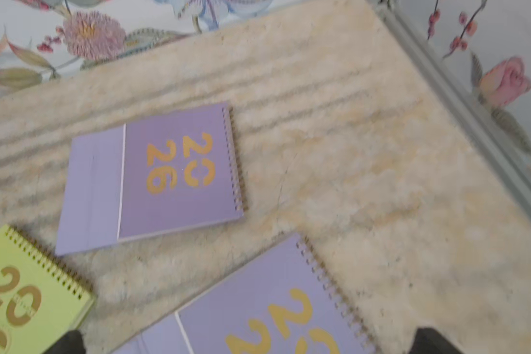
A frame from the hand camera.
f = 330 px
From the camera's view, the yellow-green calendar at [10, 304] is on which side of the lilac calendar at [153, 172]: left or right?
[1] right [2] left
[2]
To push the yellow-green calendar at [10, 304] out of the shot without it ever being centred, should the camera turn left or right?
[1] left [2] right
[2]
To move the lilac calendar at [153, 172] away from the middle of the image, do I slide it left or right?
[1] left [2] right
[1]
